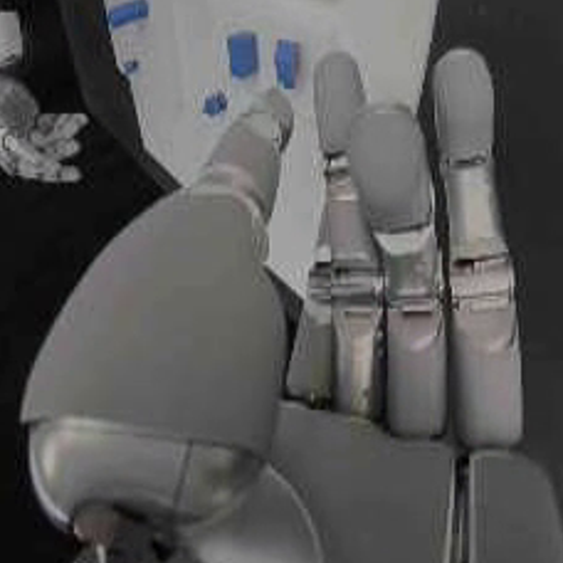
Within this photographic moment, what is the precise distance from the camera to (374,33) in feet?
0.48

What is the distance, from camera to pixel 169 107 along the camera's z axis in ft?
1.11

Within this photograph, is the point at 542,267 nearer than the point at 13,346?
Yes

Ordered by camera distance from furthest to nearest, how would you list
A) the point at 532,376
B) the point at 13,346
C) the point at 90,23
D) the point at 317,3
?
1. the point at 13,346
2. the point at 90,23
3. the point at 532,376
4. the point at 317,3

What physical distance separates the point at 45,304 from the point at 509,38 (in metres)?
1.22

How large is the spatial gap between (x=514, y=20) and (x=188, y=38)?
0.25 meters

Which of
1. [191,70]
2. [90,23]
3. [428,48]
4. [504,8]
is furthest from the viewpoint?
[90,23]

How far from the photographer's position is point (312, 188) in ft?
0.79

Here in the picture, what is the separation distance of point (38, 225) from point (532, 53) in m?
1.41

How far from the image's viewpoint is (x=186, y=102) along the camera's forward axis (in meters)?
0.31

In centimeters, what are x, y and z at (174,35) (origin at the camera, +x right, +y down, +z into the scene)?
(-9.9, -17.7, 26.0)

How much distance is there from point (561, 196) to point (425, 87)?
8.0 centimetres

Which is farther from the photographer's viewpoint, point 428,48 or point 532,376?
point 532,376

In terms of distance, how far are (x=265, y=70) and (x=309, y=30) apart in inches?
1.81

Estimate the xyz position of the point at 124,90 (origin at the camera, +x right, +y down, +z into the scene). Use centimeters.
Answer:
(-23.6, -22.2, 42.9)

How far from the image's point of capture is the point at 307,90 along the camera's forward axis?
189mm

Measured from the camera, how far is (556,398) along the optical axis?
0.18 m

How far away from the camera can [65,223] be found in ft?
3.53

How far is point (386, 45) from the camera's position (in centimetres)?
14.5

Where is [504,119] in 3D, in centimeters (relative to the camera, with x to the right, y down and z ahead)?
(10.4, -5.6, 12.6)

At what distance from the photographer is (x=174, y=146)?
38.3 cm

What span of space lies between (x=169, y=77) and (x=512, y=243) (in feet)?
1.03
